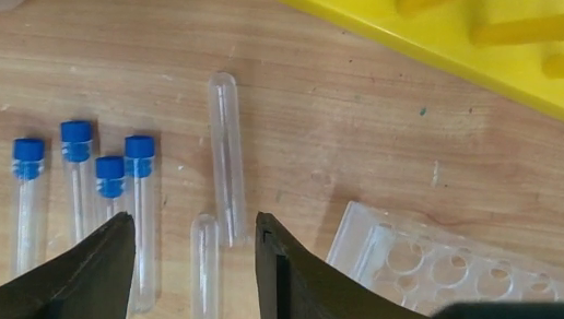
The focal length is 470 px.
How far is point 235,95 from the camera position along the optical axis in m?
0.205

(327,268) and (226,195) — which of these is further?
(226,195)

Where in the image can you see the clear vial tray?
(454, 270)

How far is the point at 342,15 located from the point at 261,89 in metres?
0.044

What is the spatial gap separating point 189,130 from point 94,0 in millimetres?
69

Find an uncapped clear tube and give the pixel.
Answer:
(204,286)

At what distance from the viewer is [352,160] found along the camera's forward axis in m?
0.216

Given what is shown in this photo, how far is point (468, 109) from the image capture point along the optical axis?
0.217 metres

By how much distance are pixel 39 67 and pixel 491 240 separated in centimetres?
21.9

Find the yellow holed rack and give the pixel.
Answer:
(465, 2)

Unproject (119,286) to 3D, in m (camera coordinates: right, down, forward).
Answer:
(-0.043, 0.034, 0.119)

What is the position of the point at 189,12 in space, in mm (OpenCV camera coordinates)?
(-39, -62, 196)

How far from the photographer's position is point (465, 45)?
197 mm

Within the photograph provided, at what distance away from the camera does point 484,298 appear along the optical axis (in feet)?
0.767

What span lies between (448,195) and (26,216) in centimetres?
19.4

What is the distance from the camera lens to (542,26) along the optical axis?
0.514 ft

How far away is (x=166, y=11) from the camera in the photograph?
19.5cm

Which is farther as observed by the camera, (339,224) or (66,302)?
(339,224)

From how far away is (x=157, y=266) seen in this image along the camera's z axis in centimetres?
21.7
